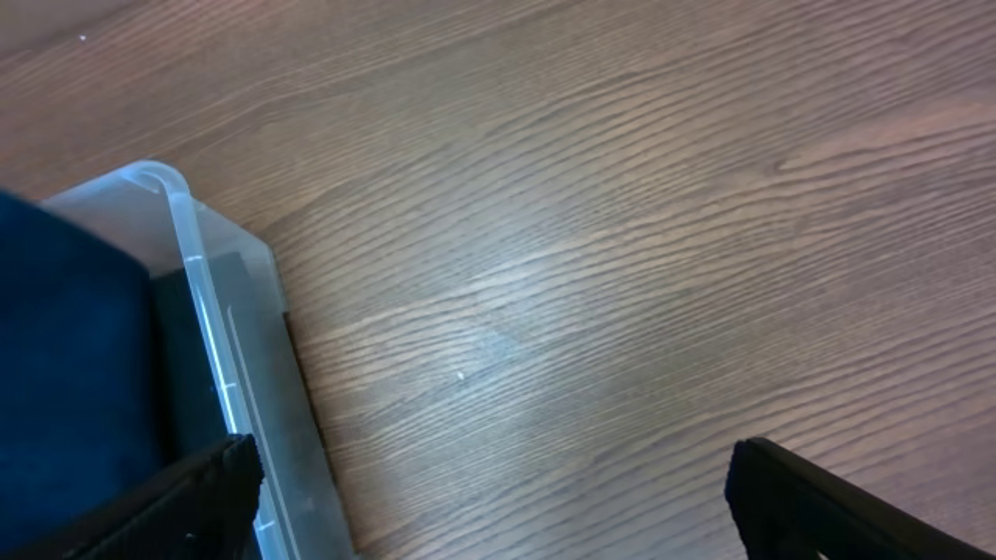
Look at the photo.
### Is the tool tip left of the container at (136, 207)?
No

### Tell me how far into the scene the container at (136, 207) sits, measured from the camera. (in centimetres) Number only.
33.7

